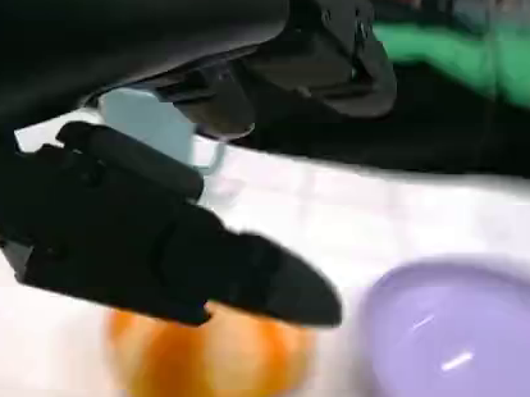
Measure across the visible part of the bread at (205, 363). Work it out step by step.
Actual span ≈ 10.1 cm
Opposite edges: (113, 368), (310, 358)
Span in the image = √((310 - 113)² + (368 - 358)²) = 197 px
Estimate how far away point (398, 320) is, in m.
0.311
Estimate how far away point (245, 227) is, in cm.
40.7
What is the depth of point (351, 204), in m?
0.476
